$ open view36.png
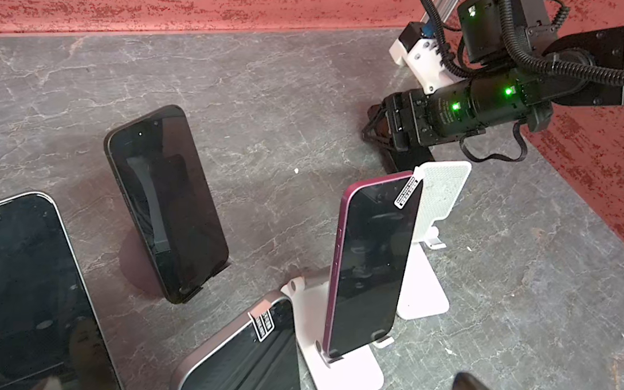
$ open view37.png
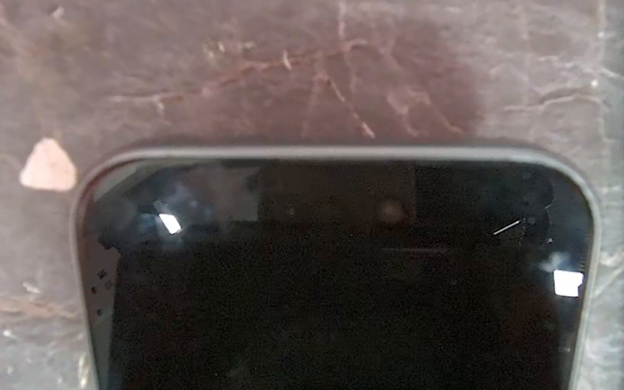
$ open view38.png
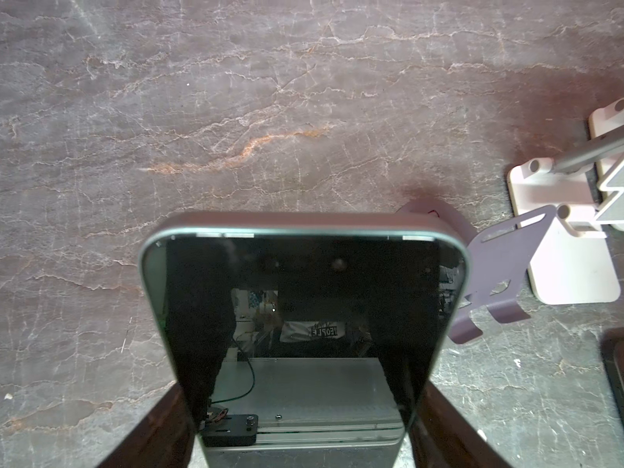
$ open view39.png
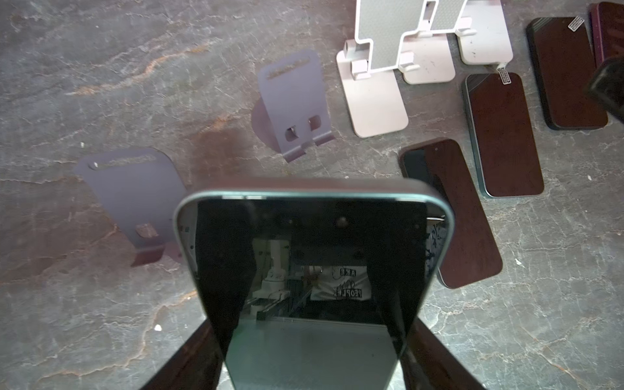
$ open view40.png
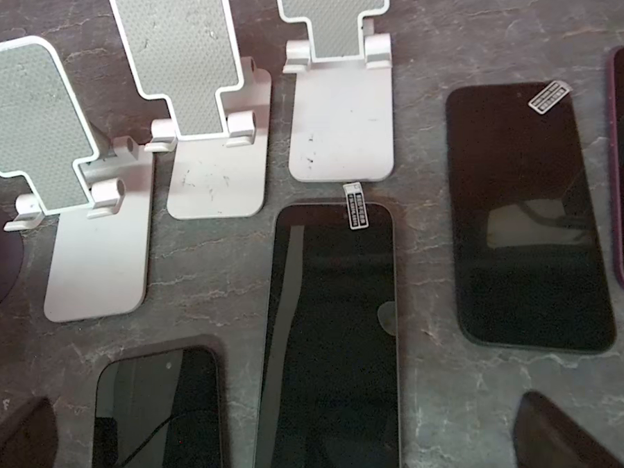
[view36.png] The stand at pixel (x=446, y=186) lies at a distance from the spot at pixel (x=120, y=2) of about 50.0cm.
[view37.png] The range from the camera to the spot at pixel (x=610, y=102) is 8.9cm.
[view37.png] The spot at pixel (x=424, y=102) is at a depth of 8.7cm.
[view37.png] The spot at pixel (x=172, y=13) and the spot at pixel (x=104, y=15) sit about 1.0cm from each other.
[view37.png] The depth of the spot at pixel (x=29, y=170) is 8.4cm.
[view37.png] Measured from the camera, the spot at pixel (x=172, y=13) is 8.1cm away.
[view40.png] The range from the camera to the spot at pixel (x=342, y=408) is 25.1cm.
